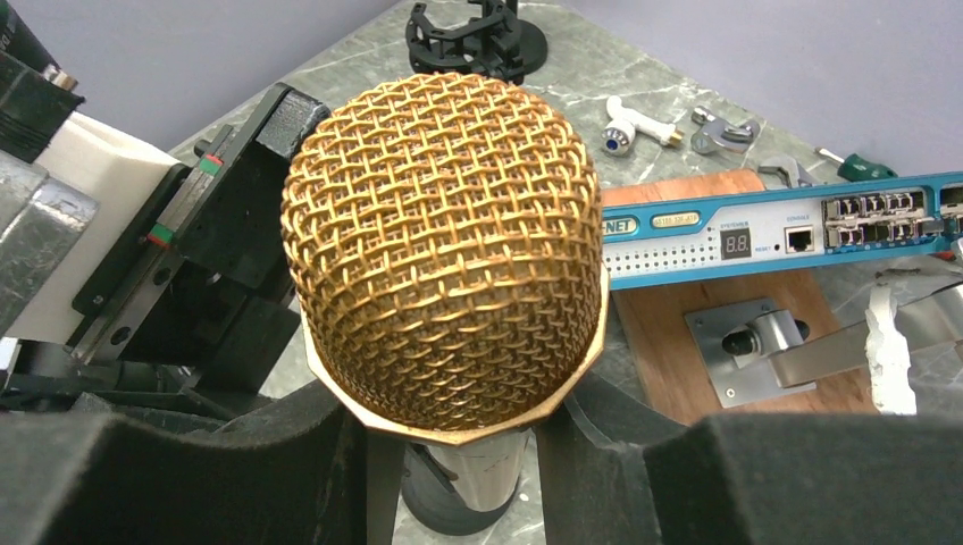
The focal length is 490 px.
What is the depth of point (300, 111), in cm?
14.8
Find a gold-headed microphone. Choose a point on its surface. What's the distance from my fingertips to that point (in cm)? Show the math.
Where the fingertips would meet: at (471, 332), depth ≈ 14.9 cm
Gold-headed microphone: at (443, 204), depth ≈ 6.4 cm
Forward = object depth - fingertip depth = 6.4 - 14.9 = -8.5 cm
Right of the fingertips ≈ 0.0 cm
Down from the fingertips ≈ -2.7 cm
Straight-line distance = √(forward² + right² + down²) = √((-8.5)² + 0.0² + (-2.7)²) = 8.9 cm
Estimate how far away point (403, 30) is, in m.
0.731
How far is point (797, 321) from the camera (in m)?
0.471
